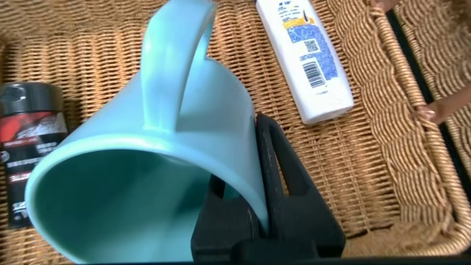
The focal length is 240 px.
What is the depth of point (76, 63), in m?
0.268
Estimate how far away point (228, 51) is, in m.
0.271
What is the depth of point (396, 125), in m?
0.209
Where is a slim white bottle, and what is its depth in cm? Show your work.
Location: (303, 47)
Endpoints: (280, 65), (331, 44)
Apparent size = sqrt((331 - 280)^2 + (65 - 44)^2) = 55 px
Physical size ≈ 5.6 cm
Depth = focal length * physical size / apparent size = 240 * 5.6 / 55 = 24.4 cm
